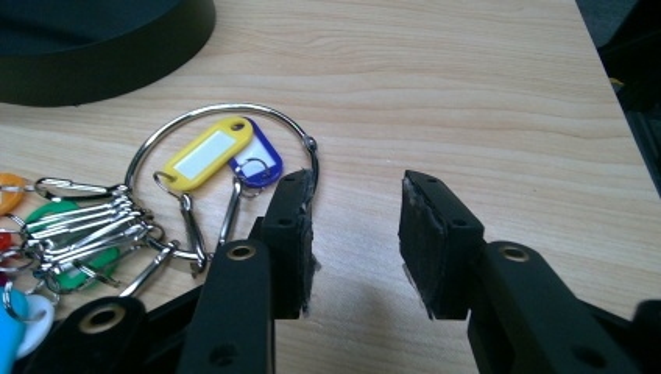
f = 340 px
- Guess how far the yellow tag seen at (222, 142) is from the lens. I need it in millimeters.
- Approximately 157 millimeters.
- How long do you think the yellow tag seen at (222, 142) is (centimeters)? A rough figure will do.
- Roughly 5 centimeters.
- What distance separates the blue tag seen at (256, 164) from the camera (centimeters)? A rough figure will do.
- 15 centimeters, roughly.
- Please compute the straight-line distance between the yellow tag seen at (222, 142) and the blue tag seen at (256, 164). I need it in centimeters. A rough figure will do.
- Close to 2 centimeters.
